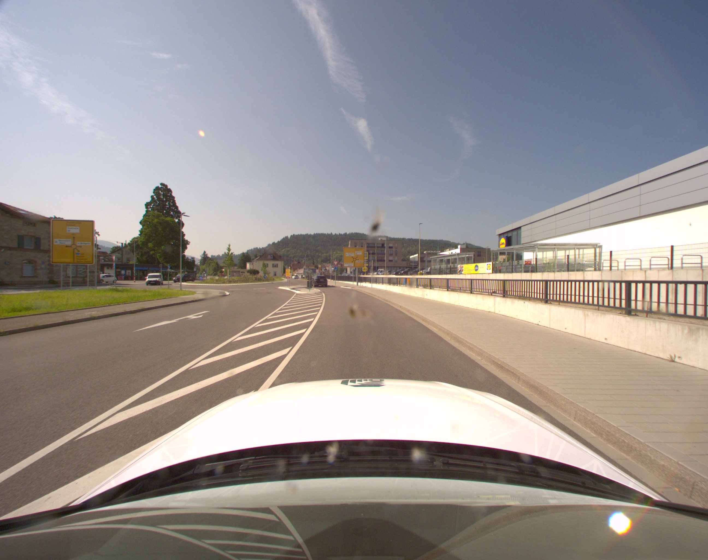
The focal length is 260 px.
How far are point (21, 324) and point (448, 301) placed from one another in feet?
55.9

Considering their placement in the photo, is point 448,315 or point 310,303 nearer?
point 448,315

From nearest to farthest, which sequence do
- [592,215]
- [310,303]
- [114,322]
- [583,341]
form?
[583,341], [114,322], [310,303], [592,215]

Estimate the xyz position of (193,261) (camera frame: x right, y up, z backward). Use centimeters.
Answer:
(-4603, 472, -7384)

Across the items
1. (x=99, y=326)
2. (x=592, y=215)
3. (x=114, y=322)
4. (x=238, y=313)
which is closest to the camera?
(x=99, y=326)

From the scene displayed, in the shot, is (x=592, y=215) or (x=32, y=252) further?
(x=32, y=252)

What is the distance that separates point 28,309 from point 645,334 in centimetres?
2022

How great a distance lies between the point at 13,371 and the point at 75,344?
6.93ft

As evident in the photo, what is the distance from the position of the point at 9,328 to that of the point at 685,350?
16.4m

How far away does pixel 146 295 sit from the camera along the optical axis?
19.1 m

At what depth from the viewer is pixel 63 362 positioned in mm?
5008

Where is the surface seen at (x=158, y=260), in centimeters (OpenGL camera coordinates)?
(-5962, 532, -7861)

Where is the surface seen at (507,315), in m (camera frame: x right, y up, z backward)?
(5.40, -1.35, -9.64)

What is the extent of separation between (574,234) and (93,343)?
107ft

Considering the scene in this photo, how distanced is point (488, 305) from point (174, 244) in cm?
8126

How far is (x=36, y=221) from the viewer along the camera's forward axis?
35404mm

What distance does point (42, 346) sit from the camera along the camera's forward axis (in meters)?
6.26

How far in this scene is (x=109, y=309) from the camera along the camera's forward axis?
497 inches

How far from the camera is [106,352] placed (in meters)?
5.70

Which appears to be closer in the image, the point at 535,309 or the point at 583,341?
the point at 583,341

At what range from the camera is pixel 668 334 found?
4.52 meters

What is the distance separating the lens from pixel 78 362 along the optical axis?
505 centimetres

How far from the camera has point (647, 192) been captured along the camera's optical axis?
1785 centimetres
